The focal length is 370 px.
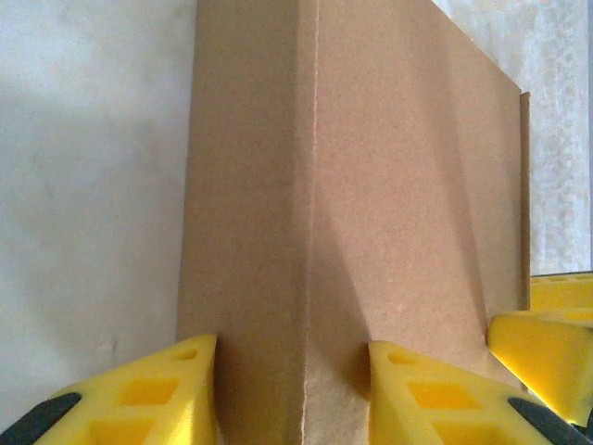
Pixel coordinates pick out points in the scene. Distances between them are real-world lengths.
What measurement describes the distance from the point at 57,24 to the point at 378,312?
11.1cm

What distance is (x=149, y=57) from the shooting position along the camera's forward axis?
106mm

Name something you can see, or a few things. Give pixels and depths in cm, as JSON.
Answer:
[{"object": "box", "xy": [371, 185], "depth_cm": 9.9}]

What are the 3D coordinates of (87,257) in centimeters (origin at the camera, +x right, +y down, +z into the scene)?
(-5.3, 0.8, 9.4)

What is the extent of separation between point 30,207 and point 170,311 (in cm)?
4.6

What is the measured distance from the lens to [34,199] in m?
0.086

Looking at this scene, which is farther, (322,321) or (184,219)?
(184,219)

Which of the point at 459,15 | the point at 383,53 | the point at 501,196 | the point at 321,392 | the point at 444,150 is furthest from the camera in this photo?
the point at 459,15

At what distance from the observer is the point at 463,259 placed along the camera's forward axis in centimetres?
14.1

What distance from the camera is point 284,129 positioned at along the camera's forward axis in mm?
80

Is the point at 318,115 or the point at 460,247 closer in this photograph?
the point at 318,115

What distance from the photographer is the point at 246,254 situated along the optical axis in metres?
0.084

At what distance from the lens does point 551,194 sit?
40.0 cm

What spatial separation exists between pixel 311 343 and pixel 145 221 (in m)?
0.059

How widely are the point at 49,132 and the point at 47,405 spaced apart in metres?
0.063

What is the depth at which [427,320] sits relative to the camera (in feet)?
0.389

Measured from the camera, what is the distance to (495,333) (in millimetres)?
141

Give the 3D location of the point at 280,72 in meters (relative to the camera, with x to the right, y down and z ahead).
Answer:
(-0.002, -0.035, 0.082)
